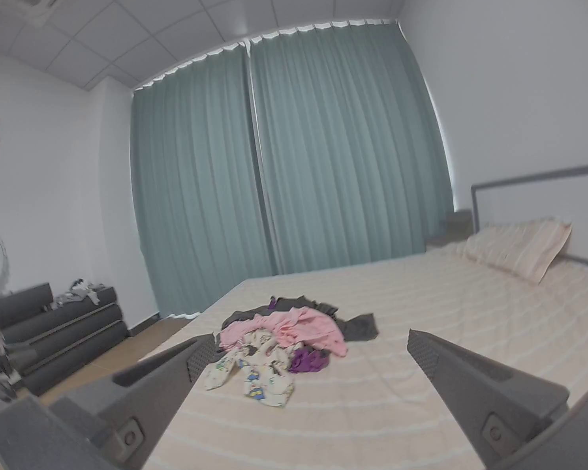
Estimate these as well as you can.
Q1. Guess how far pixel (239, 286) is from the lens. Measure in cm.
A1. 152.1 centimetres.

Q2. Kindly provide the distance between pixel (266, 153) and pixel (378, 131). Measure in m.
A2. 1.024 metres.

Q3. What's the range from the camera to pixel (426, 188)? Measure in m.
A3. 1.630 metres.

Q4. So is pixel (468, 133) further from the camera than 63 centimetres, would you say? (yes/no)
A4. Yes.

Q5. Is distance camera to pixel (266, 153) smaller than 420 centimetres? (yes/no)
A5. Yes.

